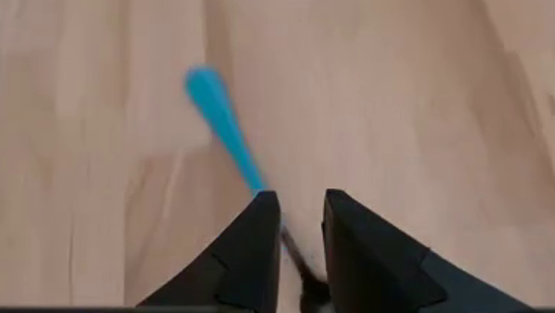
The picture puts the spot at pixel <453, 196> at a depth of 192 mm.
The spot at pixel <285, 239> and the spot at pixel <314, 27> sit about 107 mm from each other.
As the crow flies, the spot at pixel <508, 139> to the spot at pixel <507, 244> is 42 mm.
